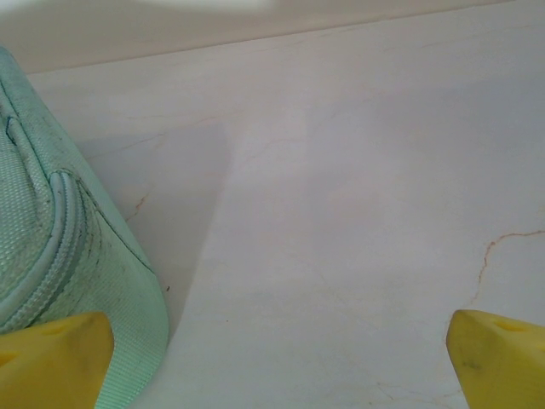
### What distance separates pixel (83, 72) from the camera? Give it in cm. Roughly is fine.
36 centimetres

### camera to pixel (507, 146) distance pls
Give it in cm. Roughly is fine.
22 centimetres

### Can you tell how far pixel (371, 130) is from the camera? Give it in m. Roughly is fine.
0.25 metres

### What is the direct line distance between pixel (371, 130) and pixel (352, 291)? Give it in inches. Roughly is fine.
5 inches

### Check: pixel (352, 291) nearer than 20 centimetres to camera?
Yes

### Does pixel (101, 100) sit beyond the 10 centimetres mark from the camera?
Yes

